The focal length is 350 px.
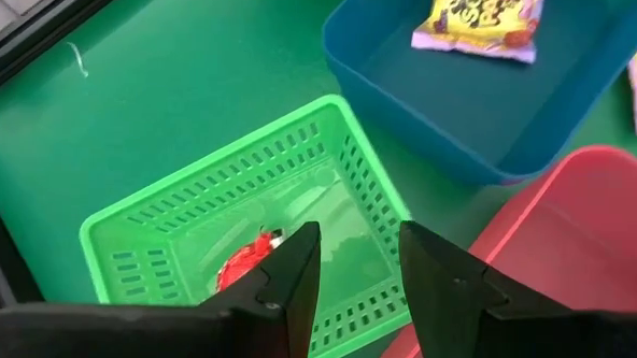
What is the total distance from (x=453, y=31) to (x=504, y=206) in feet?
0.382

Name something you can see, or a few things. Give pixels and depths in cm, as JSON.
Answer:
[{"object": "green basket", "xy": [237, 201], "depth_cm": 22.3}]

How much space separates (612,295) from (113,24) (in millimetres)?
386

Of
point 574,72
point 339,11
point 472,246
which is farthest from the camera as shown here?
point 574,72

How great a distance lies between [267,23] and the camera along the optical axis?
0.259m

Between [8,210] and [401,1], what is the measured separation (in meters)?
0.311

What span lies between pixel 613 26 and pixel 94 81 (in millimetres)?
364

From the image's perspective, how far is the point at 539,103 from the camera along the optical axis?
222mm

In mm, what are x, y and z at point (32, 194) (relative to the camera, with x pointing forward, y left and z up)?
(248, 207, -11)

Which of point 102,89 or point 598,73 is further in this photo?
point 102,89

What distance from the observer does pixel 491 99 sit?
0.743 ft

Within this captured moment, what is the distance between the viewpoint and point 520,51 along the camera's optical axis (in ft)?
0.734

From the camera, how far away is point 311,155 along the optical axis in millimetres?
216

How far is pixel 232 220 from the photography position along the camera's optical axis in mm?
224

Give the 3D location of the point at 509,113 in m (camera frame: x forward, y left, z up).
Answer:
(0.223, -0.122, 0.042)

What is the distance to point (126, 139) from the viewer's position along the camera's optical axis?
0.250 m

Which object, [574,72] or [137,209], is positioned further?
[574,72]

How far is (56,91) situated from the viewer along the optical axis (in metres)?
0.265
